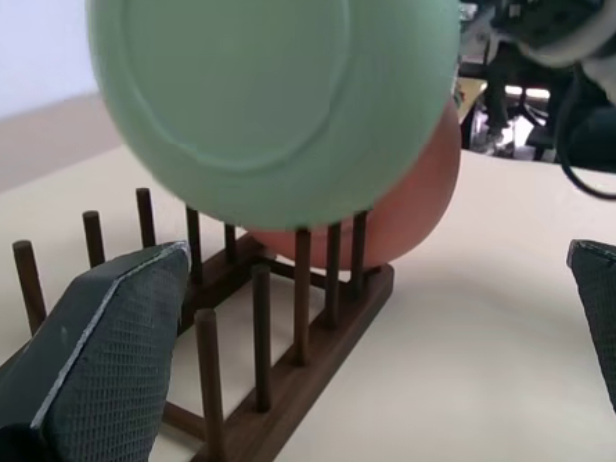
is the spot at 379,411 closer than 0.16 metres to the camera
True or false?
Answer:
False.
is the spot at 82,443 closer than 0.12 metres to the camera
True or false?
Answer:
True.
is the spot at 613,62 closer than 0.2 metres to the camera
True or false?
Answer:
False.
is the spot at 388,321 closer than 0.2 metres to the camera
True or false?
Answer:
False.
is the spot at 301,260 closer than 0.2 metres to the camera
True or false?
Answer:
False.
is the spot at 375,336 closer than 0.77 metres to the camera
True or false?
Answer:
True.
